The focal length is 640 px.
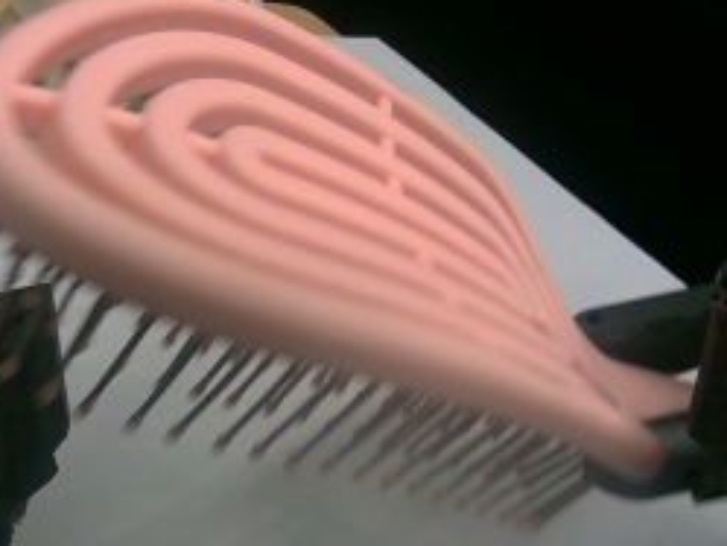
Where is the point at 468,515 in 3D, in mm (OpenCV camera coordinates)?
(40, 93, 244)

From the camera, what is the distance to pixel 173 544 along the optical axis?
18.3cm

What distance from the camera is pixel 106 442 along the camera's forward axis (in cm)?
19.7

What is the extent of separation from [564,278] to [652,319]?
28.4 centimetres

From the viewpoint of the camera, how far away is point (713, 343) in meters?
0.088

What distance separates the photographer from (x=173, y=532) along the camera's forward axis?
18.6 centimetres

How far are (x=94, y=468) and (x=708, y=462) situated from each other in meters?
0.164

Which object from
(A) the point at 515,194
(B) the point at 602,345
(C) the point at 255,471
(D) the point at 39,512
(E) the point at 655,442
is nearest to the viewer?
(E) the point at 655,442

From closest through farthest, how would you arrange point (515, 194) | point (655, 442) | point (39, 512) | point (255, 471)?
1. point (655, 442)
2. point (39, 512)
3. point (255, 471)
4. point (515, 194)

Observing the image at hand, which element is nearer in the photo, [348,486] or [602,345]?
[602,345]

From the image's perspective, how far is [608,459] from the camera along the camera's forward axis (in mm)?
123

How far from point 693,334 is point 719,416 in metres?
0.069

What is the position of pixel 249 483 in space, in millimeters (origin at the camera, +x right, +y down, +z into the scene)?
(-39, 71, 210)

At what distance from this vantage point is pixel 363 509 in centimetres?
22.4

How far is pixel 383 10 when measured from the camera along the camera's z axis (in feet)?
3.728

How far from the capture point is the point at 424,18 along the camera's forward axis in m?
1.086

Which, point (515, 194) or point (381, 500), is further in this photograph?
point (515, 194)

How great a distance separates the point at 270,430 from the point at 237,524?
4.0 centimetres

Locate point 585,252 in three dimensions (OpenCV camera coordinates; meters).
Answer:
(0.159, -0.014, 0.470)

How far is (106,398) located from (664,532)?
0.246m

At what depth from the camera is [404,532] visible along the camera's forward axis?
0.225 meters

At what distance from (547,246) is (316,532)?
0.297 metres
